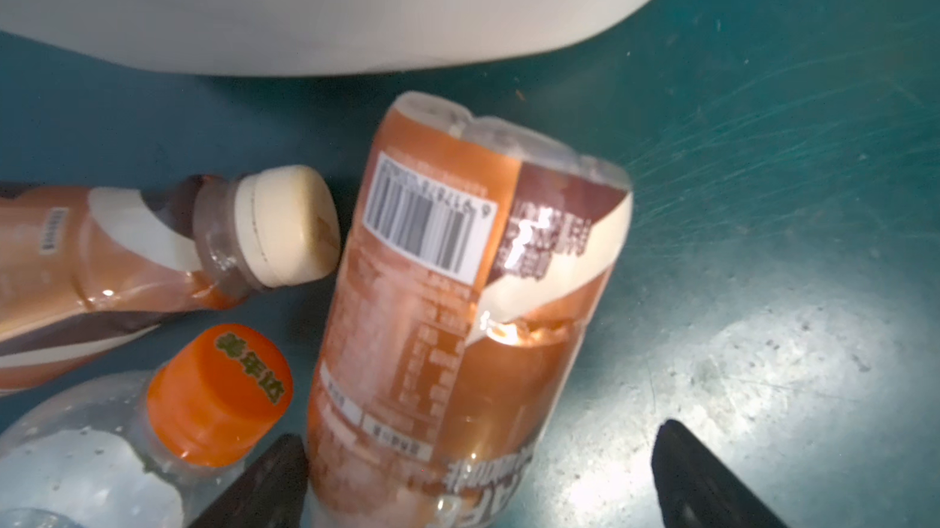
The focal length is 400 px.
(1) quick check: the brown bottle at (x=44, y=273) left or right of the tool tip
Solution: left
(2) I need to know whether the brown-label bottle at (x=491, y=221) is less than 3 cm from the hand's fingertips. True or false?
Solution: False.
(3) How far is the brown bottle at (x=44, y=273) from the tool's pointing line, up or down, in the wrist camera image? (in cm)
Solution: 3.2 up
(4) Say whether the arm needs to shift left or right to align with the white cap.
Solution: left
